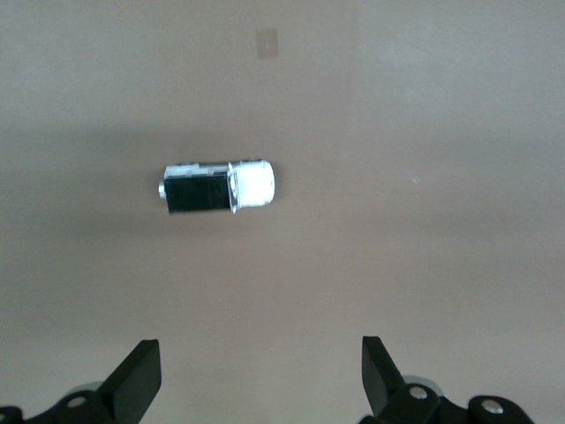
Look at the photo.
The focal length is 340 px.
In this image, is the white jeep toy at (x=217, y=185) over 10 inches away from the camera? -> yep
In this picture, how far from the camera is point (x=416, y=151) in inches? A rough figure will do. -> 17
how far is point (x=302, y=18) from the white jeep toy at (x=217, y=185) in real life
Give it in inches. A rough figure will do. -> 8
Going by depth from the camera, is point (x=302, y=18) the nearer one relative to point (x=356, y=321)? -> yep
Quick one: depth of point (x=499, y=78) in inches? A rough figure will do. -> 16
Tell me the distance from the viewpoint to point (x=523, y=49). Give it in inches. A rough figure will do. -> 15
What's the camera depth reading for point (x=118, y=244) in inches? A rough figure will do. -> 18
What's the distance to point (x=316, y=299) from the camera position in inches? A rough figure will do. -> 19
